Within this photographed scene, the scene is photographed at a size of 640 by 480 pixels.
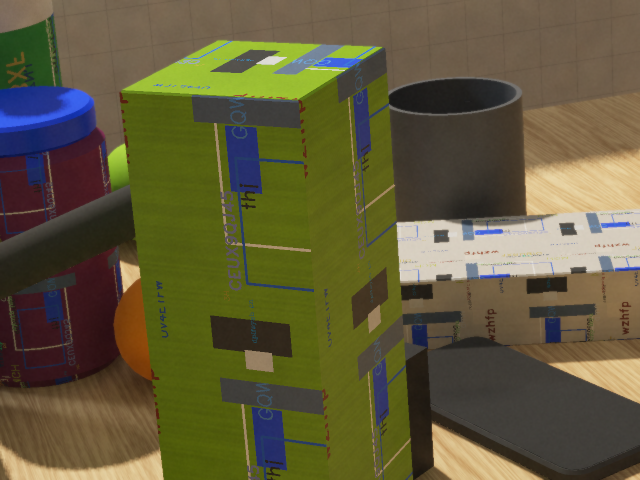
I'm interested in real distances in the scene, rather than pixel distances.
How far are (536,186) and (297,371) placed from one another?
0.526 meters

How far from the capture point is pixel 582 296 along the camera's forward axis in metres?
0.913

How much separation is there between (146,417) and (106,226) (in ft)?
0.446

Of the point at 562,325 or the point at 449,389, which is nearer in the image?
the point at 449,389

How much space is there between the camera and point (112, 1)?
141.6cm

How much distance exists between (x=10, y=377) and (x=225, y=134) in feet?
1.046

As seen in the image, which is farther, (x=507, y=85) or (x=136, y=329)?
(x=507, y=85)

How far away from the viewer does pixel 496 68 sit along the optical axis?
1531 millimetres

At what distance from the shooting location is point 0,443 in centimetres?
86.1

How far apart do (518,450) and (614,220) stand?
215 millimetres

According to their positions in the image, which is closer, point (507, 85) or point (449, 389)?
point (449, 389)

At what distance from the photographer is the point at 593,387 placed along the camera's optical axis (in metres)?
0.851

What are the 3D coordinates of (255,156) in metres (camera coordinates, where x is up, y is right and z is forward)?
(0.029, -0.022, 0.634)

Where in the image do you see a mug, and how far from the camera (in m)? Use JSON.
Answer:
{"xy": [457, 149], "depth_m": 1.000}

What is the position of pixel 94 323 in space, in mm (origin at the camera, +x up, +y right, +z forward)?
(-41, -112, 916)

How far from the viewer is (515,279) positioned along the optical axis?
91.1 centimetres

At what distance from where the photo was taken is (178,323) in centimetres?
67.3

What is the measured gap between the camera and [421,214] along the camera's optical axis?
3.345 ft
